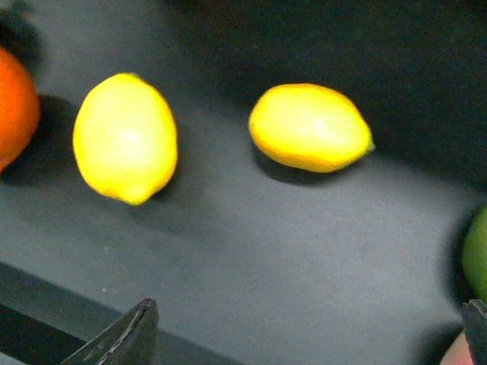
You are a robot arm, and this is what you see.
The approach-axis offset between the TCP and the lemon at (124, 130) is 163mm.
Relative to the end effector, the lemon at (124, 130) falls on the left.
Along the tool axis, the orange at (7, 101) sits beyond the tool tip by 184mm.
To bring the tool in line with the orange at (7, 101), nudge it left.
